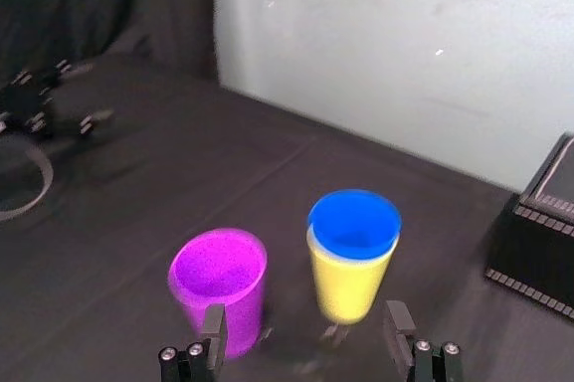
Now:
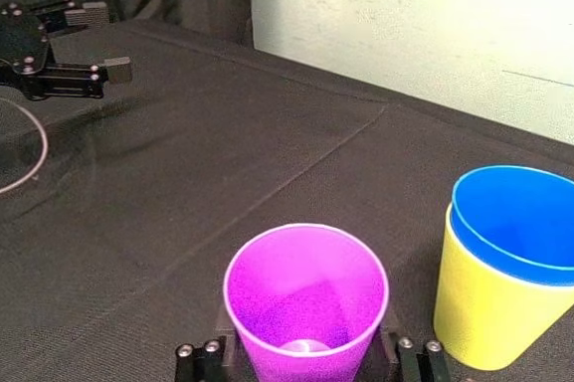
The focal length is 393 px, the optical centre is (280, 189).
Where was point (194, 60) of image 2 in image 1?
[164, 94]
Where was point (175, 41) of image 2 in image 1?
[148, 75]
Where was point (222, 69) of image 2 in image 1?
[187, 102]
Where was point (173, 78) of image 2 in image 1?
[146, 111]
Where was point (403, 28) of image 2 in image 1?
[344, 61]
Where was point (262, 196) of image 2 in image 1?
[214, 210]
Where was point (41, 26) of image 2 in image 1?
[46, 87]
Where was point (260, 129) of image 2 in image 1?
[215, 157]
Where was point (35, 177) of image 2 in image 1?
[38, 203]
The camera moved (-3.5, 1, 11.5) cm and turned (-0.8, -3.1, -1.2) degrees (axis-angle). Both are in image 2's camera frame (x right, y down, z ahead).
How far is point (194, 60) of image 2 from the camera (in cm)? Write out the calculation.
Match in image 1: (164, 94)
Lens distortion: small
With the camera's turn undone = (164, 94) rotated by (0.8, 3.1, 1.2) degrees = (188, 87)
Parallax in y = 87 - 60 = 27 px
Pixels from centre = 87 - 189 = -102 px
Depth = (focal length * move down - pixels from centre * move ahead) / parallax = (393 * 1 - (-102) * 11.5) / 27 = (393 - (-1173)) / 27 = 1566 / 27 = 58.0 cm
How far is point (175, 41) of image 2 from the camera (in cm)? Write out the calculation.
Match in image 1: (148, 75)
Lens distortion: small
With the camera's turn undone = (148, 75) rotated by (0.8, 3.1, 1.2) degrees = (173, 68)
Parallax in y = 68 - 41 = 27 px
Pixels from centre = 68 - 189 = -121 px
Depth = (focal length * move down - pixels from centre * move ahead) / parallax = (393 * 1 - (-121) * 11.5) / 27 = (393 - (-1391.5)) / 27 = 1784.5 / 27 = 66.1 cm
